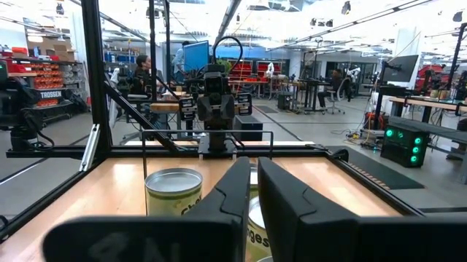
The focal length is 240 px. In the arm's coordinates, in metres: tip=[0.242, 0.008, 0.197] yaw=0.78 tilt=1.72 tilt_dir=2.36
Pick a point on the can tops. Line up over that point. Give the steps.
Can tops: at (174, 191)
Where the gripper would land: below the picture
Error right in the picture ≈ -0.079 m
Error up in the picture ≈ 0.159 m
Picture right, in the arm's axes = (cos(yaw), sin(yaw)) = (cos(0.78), sin(0.78)) = (0.711, 0.703)
Picture up, in the arm's axes = (-sin(yaw), cos(yaw)) = (-0.703, 0.711)
Move = error right · picture right + error up · picture up = -0.079 · (0.711, 0.703) + 0.159 · (-0.703, 0.711) = (-0.168, 0.058) m
Target = tip + move = (0.242, 0.008) + (-0.168, 0.058) = (0.074, 0.066) m
Length of the move = √((-0.168)² + 0.058²) = 0.178 m
Lined up before the move (within 0.02 m)? 0.178 ≥ 0.02, so no
